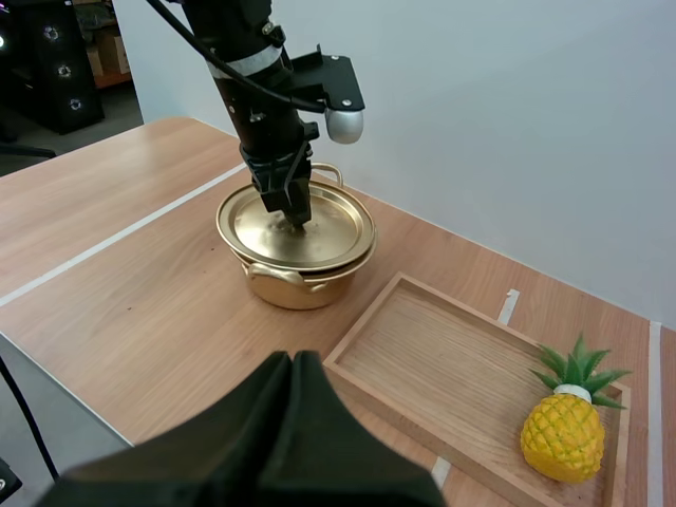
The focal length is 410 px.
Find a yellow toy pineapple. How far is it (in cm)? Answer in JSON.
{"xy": [562, 433], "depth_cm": 31.3}
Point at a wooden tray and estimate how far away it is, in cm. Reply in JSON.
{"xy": [428, 363], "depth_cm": 41.2}
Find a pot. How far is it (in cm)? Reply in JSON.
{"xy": [297, 268], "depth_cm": 38.7}
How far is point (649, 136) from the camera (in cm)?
40.7
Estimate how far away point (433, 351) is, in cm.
42.4
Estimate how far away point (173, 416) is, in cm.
35.0
